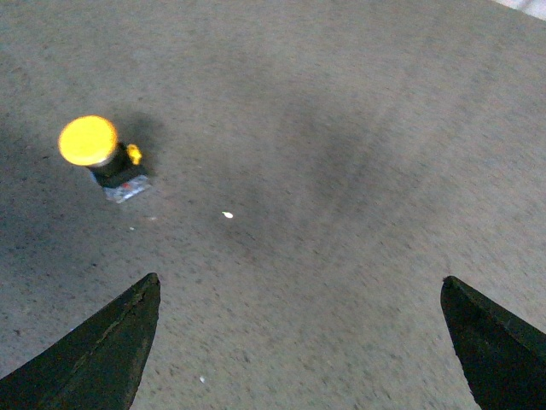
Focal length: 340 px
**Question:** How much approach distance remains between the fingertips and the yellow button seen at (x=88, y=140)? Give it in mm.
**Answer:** about 128 mm

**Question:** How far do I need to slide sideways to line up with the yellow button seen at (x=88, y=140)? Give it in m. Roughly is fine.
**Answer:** 0.12 m left

